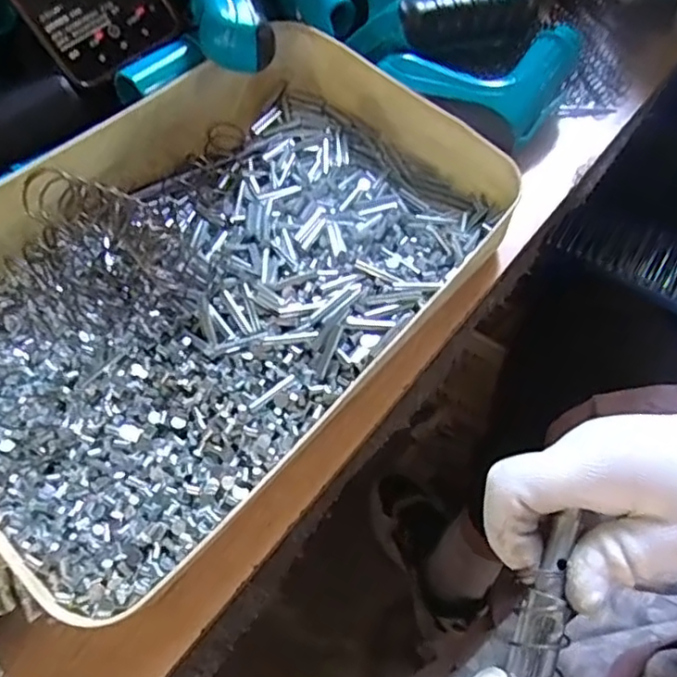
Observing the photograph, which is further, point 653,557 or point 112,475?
point 112,475

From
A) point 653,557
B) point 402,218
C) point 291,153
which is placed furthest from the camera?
point 291,153

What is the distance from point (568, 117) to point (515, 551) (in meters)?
0.33

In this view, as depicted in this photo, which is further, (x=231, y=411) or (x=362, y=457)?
(x=362, y=457)

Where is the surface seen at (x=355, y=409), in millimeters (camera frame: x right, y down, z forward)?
(10, 40, 347)

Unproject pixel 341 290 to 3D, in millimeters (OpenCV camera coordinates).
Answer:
(2, -24, 338)

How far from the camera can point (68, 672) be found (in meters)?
0.29

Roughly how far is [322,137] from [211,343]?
0.18 metres

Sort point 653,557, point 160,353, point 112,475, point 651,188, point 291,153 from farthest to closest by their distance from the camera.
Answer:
point 651,188 > point 291,153 > point 160,353 > point 112,475 > point 653,557

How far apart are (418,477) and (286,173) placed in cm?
58.8

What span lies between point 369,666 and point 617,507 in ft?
2.19

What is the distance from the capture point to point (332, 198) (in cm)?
40.6

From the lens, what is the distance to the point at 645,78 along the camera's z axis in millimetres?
460

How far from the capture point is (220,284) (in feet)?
1.09

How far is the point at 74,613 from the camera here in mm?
269

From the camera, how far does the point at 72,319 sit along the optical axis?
36.0cm

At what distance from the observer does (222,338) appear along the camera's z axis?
0.33 meters

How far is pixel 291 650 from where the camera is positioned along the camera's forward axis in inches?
31.91

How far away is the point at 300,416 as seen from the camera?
310mm

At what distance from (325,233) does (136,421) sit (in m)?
0.14

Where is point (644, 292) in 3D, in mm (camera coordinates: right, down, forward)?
(284, -42, 580)

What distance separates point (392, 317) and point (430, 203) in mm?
107

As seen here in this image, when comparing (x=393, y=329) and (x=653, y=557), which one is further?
(x=393, y=329)
